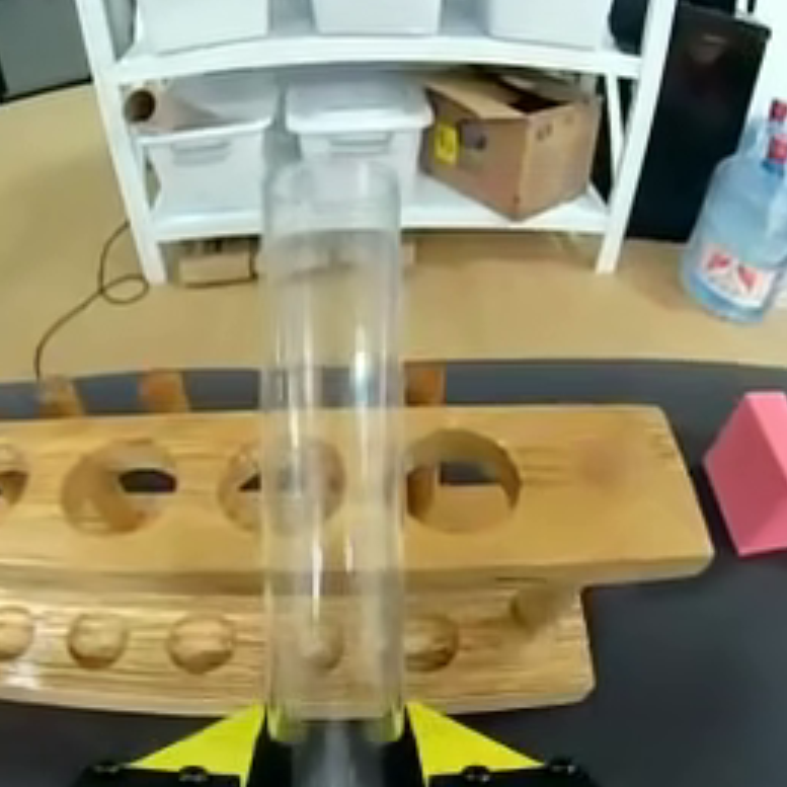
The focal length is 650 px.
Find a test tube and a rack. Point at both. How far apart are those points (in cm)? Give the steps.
Test tube: at (332, 268), depth ~ 9.6 cm
Rack: at (436, 211), depth ~ 135.9 cm
Difference across the image ~ 59.7 cm
Depth difference = 135.9 - 9.6 = 126.3 cm
Straight-line distance = sqrt(difference across the image**2 + depth difference**2) = sqrt(59.7**2 + 126.3**2) = 139.7 cm
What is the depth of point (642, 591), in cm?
18.7
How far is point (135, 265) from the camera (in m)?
1.549
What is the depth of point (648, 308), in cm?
141.7
